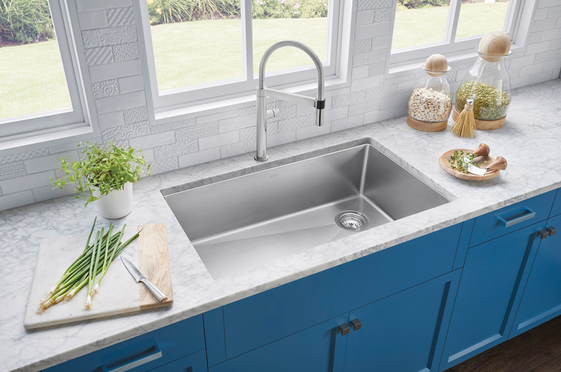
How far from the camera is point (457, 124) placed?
7.35 feet

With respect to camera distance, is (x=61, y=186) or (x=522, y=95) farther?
(x=522, y=95)

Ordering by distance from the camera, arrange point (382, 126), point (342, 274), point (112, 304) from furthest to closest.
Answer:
point (382, 126) → point (342, 274) → point (112, 304)

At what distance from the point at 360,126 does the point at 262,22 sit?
0.69 metres

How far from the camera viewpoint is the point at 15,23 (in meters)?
1.55

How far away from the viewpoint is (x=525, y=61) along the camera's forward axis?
2.73 metres

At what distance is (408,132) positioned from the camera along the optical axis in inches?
89.9

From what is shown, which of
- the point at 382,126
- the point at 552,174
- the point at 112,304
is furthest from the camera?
the point at 382,126

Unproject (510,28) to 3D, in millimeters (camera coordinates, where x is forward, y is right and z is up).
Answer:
(2676, 1261, 863)

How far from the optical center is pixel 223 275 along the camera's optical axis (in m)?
1.84

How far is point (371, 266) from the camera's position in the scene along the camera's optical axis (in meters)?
1.64

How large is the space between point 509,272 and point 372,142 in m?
0.81

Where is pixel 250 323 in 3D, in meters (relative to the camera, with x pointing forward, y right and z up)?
(1.49, -0.09, -0.42)

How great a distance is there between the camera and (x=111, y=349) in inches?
50.7

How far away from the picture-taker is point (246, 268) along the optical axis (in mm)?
1891

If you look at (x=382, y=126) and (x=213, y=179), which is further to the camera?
(x=382, y=126)

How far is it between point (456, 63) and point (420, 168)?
0.81 metres

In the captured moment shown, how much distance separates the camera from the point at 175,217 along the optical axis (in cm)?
171

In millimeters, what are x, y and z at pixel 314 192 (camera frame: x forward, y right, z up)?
(2209, 154, -31)

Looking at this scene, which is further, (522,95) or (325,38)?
(522,95)

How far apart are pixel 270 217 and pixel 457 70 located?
1.26 meters

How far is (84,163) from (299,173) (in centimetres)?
90

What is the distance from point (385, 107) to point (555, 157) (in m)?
0.77
